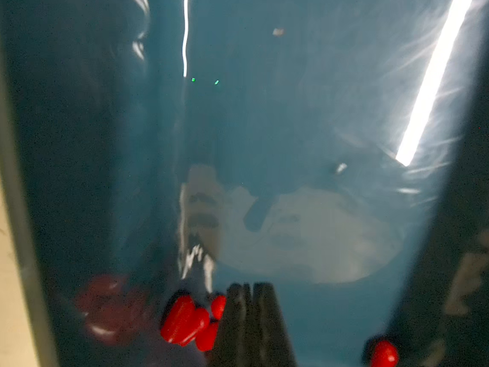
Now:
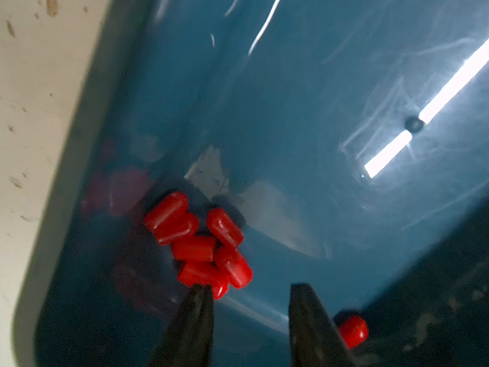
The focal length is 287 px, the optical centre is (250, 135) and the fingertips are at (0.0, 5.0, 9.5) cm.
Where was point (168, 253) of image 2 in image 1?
[196, 346]
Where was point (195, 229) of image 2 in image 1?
[207, 320]
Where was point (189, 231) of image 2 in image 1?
[203, 324]
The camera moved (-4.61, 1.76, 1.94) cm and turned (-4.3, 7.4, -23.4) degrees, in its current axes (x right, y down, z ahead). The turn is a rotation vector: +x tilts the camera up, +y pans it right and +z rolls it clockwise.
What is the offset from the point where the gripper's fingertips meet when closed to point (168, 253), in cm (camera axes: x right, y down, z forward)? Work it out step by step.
In image 1: (196, 346)
Lens distortion: small, but non-square pixels can throw off triangulation
Estimated depth ≈ 12.7 cm
Right of the camera ≈ -3.6 cm
Down from the camera ≈ 4.9 cm
From the fingertips = (right, down, depth) − fingertips = (-3.6, 4.9, 12.7) − (0.0, 5.0, 9.5) = (-3.6, -0.1, 3.2) cm
Is that point where the fingertips would close? no
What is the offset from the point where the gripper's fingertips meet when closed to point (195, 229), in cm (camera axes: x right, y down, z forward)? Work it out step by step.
In image 1: (207, 320)
Lens distortion: small
With the camera's turn undone = (207, 320) rotated by (4.3, -7.4, 23.4) degrees = (105, 259)
Disparity in x = 105 − 195 = -90 px
Pixels from centre = 105 − 250 = -145 px
Depth = (focal length × move right − pixels from centre × move ahead) ÷ disparity = (287 × (-4.61) − (-145) × 1.94) ÷ (-90) = (-1323.07 − (-281.3)) ÷ (-90) = -1041.77 ÷ (-90) = 11.6 cm
Right of the camera ≈ -2.2 cm
Down from the camera ≈ 3.5 cm
From the fingertips = (right, down, depth) − fingertips = (-2.2, 3.5, 11.6) − (0.0, 5.0, 9.5) = (-2.2, -1.5, 2.1) cm
Is that point where the fingertips would close? no
